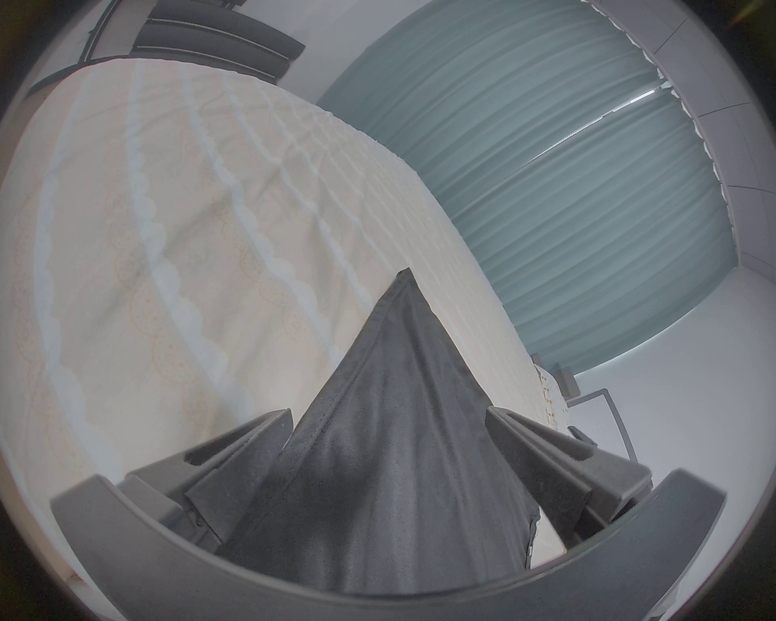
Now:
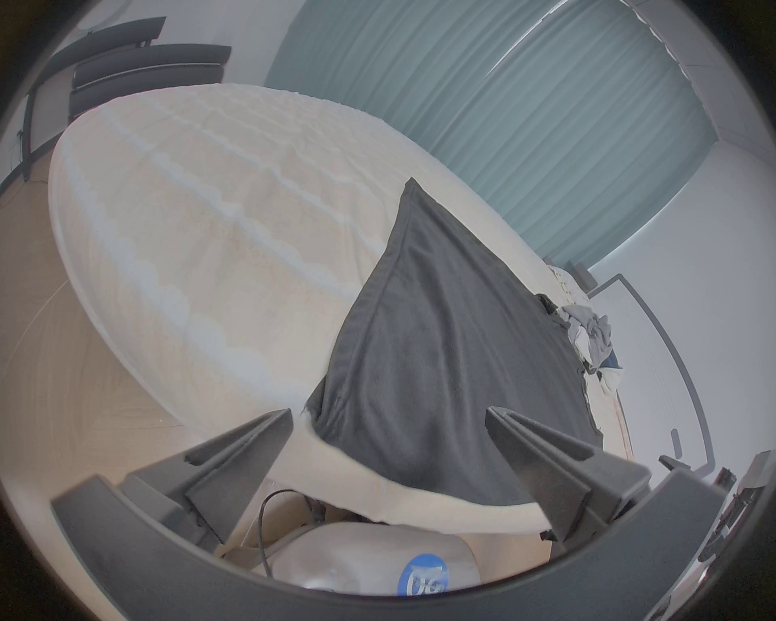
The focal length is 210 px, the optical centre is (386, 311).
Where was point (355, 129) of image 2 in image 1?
[373, 175]
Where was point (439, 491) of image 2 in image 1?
out of view
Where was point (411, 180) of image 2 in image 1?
[407, 268]
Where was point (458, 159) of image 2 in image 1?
[477, 234]
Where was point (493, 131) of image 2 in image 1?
[521, 215]
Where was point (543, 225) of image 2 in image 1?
[542, 322]
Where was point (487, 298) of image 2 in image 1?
[440, 487]
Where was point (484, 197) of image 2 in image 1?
[491, 279]
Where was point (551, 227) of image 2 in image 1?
[550, 325]
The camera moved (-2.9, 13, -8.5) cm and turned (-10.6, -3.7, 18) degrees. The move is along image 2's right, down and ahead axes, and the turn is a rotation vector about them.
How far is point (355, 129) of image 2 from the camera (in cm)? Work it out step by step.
In image 1: (373, 175)
Lens distortion: too large to triangulate
Depth: about 47.0 cm
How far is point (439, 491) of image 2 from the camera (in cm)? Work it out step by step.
In image 1: out of view, so can't triangulate
Depth: about 10.6 cm
